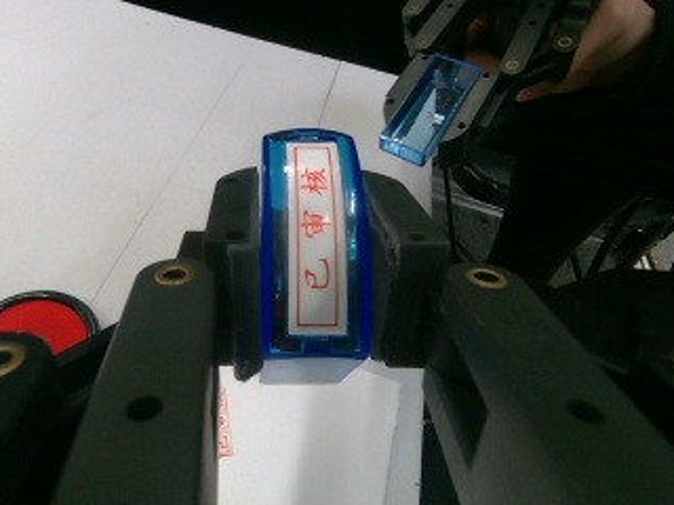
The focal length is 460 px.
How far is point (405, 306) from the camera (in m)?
0.088
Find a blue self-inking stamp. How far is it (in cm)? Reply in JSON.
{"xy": [314, 243], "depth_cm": 9.6}
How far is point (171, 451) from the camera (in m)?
0.048
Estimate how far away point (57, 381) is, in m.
0.065
